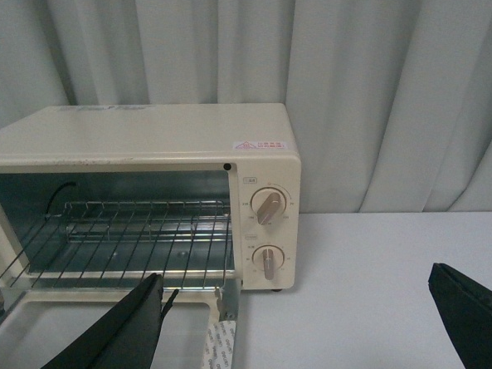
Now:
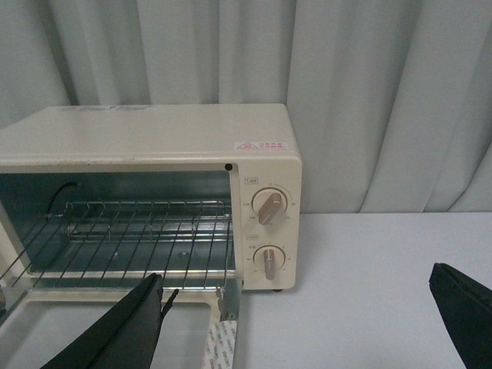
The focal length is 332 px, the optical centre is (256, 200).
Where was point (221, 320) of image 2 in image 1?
[220, 320]
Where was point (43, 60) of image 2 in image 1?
[42, 60]
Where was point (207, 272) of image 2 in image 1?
[205, 272]
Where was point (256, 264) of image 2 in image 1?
[255, 264]
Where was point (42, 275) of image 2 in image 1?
[41, 275]
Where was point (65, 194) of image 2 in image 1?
[64, 194]
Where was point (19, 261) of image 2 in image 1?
[18, 261]
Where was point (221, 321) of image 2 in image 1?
[219, 321]
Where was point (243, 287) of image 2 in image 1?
[242, 287]
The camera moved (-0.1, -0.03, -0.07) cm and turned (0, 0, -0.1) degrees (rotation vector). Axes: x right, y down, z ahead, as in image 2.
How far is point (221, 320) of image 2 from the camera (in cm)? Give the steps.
In image 1: (220, 320)
Lens distortion: small
Without the rotation = (220, 320) rotated by (0, 0, 0.1) degrees = (220, 320)
Shift in x = 220 - 221 = -1 px, too small to triangulate
Depth ~ 37.5 cm
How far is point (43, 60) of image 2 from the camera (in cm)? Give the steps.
In image 1: (42, 60)
Lens distortion: small
Without the rotation = (42, 60) rotated by (0, 0, 0.1) degrees = (42, 60)
Shift in x = 42 - 43 = -1 px, too small to triangulate
Depth ~ 44.7 cm
